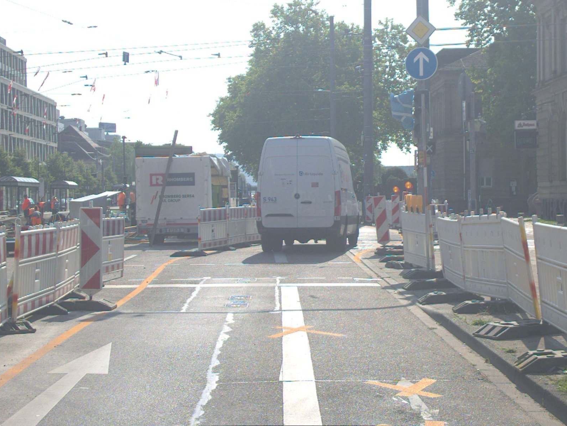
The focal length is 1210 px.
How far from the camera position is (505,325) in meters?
11.3

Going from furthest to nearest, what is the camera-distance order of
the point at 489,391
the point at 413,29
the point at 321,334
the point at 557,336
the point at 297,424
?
1. the point at 413,29
2. the point at 321,334
3. the point at 557,336
4. the point at 489,391
5. the point at 297,424

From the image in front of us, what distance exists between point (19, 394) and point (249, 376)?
5.92 feet

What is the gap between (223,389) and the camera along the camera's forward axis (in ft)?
29.7

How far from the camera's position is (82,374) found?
9747 millimetres

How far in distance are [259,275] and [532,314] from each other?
313 inches

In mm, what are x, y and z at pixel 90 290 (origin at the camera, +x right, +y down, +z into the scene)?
(-2687, 1070, 16911)

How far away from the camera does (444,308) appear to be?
14.2m

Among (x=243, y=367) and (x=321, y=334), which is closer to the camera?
(x=243, y=367)

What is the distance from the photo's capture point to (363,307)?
15009 mm

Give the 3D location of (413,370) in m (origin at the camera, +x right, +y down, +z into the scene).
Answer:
(1.07, 1.29, 9.98)

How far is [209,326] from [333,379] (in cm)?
386

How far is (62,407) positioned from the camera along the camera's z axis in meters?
8.32

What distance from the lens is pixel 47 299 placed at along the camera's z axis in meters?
13.7

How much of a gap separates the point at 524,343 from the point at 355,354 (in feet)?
4.95

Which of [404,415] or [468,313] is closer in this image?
[404,415]

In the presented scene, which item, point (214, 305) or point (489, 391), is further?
point (214, 305)

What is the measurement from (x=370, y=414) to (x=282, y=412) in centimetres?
59

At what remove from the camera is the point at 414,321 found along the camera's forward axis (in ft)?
44.6

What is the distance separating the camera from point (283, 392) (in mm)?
8950

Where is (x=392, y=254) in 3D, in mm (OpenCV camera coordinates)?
(2314, 874, 25877)

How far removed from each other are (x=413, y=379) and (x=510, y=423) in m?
1.71

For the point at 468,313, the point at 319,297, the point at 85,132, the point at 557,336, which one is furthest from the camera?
the point at 319,297
